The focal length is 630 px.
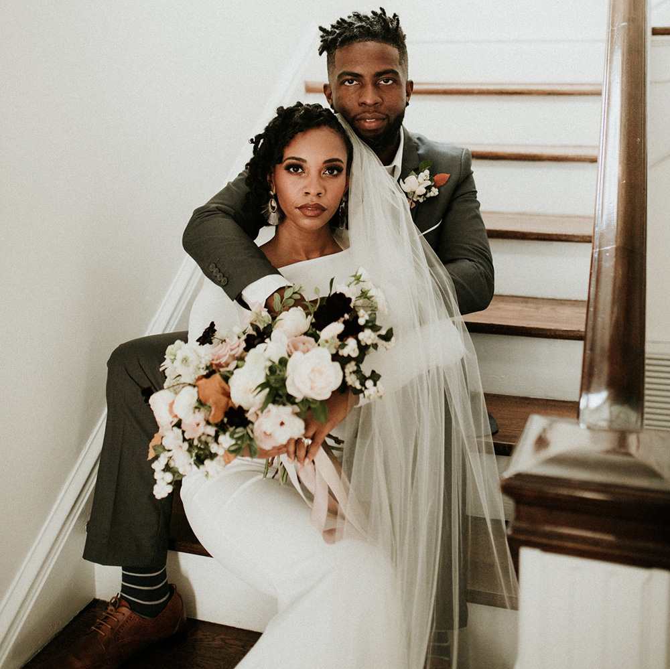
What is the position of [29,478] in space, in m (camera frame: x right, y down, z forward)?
(-0.79, 0.37, 1.62)

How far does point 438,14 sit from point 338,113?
214 centimetres

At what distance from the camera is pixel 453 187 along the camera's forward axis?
1.93 meters

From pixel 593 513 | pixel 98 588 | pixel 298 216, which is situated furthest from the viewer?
pixel 98 588

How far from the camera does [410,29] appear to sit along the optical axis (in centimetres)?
363

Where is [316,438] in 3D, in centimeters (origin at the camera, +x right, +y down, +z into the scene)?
(-3, 20, 119)

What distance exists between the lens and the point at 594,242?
1.04 meters

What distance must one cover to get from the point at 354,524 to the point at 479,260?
862mm

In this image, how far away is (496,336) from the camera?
2.00 metres

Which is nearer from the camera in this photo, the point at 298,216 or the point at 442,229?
the point at 298,216

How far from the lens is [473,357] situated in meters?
1.46

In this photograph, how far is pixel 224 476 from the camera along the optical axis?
1405 mm

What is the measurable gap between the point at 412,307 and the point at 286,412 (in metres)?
0.45

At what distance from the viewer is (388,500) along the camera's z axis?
1274 millimetres

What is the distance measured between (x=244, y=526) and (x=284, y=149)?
887 millimetres

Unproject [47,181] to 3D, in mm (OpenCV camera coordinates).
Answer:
(-725, -386, 1586)

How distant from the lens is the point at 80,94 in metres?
1.69

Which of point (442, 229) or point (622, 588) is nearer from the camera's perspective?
point (622, 588)

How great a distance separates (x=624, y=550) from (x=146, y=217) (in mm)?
1830

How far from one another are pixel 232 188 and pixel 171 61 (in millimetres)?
689

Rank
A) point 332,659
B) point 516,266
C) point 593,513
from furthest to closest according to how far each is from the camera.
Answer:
1. point 516,266
2. point 332,659
3. point 593,513

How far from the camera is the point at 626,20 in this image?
1451 millimetres

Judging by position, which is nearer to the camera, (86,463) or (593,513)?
(593,513)
